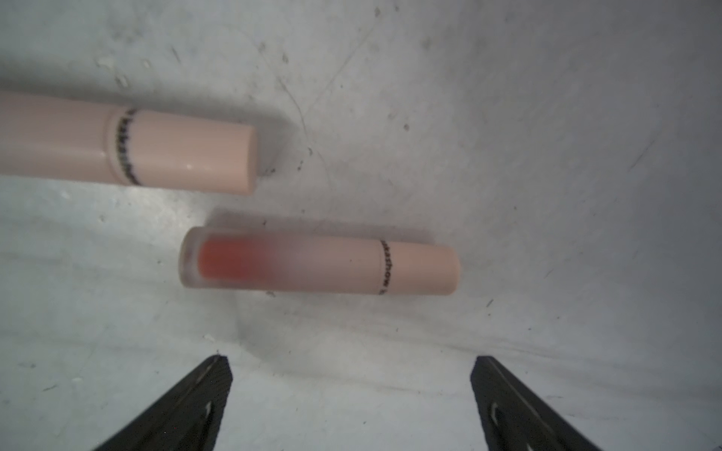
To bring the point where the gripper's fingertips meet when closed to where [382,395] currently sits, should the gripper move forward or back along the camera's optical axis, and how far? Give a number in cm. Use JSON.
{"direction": "forward", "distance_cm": 3.9}

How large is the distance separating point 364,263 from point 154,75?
7.8 centimetres

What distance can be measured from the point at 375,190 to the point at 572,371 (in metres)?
0.18

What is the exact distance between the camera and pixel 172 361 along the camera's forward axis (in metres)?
0.10

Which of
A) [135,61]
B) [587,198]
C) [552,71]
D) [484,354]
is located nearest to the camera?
[135,61]

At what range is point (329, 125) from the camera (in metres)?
0.08

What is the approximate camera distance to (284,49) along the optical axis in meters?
0.07

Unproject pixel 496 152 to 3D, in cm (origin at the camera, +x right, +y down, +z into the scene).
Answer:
(5.5, -2.6, 9.5)

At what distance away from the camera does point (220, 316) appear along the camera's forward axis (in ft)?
0.33

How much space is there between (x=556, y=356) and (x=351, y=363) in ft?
0.41

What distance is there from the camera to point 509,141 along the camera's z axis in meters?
0.09

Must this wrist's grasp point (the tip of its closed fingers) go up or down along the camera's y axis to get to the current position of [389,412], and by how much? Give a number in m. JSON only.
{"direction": "down", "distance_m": 0.046}

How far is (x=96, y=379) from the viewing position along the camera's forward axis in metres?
0.10

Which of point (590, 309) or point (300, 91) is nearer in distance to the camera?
point (300, 91)

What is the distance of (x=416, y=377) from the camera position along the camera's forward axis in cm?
13.4

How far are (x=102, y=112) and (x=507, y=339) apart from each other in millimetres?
182

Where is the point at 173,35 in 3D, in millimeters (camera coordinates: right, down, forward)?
(-46, -46, 66)

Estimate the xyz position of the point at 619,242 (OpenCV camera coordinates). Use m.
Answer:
(0.133, 0.008, 0.125)

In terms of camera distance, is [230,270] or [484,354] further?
[484,354]

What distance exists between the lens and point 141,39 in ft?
0.21

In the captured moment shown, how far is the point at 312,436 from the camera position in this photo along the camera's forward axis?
0.14m

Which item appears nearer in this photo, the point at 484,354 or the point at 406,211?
the point at 406,211

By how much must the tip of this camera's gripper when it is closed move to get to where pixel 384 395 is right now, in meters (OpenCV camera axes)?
(0.017, 0.034, 0.039)

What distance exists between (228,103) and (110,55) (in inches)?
1.14

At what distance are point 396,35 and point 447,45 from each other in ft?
0.06

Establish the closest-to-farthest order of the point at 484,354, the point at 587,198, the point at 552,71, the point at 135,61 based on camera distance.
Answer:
the point at 135,61 < the point at 552,71 < the point at 587,198 < the point at 484,354

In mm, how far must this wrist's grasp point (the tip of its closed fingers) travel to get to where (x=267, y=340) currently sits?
39
